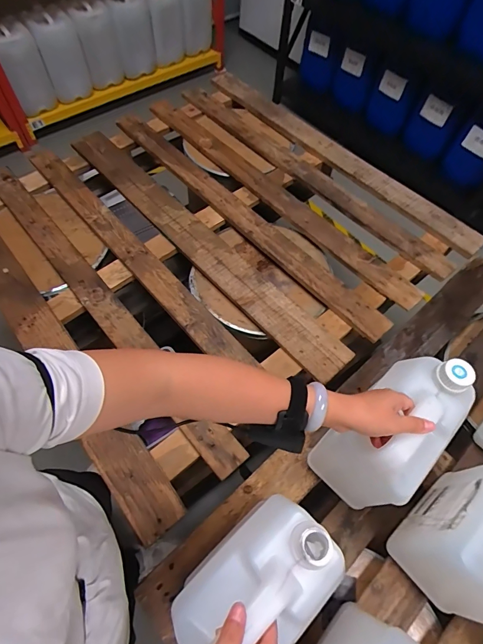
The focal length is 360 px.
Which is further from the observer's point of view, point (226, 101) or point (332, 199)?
point (226, 101)

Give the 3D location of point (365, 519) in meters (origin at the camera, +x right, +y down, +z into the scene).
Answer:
(0.228, 0.366, 0.663)

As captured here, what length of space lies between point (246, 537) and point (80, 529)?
0.201 meters

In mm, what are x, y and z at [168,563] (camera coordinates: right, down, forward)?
(-126, 419, 607)

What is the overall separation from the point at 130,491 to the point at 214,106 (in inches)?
53.85

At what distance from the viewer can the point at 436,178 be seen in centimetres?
207.8

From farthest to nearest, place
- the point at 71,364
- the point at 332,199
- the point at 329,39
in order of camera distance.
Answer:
the point at 329,39 > the point at 332,199 > the point at 71,364

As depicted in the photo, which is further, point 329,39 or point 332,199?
point 329,39

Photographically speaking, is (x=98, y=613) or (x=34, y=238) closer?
(x=98, y=613)

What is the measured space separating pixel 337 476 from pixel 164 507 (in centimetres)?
32.0

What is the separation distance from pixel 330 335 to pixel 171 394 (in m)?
0.578

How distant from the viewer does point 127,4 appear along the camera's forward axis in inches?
80.37

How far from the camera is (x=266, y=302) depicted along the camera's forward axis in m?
0.898

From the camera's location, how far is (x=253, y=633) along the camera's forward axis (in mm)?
336

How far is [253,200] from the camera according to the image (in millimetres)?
1148

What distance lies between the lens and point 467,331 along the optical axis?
0.915 m

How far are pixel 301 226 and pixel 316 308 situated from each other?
254 mm

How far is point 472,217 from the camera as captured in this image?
197.1 centimetres

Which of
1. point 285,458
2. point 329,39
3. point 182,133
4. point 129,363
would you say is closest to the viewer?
point 129,363

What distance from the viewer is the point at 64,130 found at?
90.93 inches

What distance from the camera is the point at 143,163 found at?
4.710ft

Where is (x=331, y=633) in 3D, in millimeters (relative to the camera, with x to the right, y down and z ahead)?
(131, 457, 520)

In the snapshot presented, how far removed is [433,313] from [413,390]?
1.530 ft
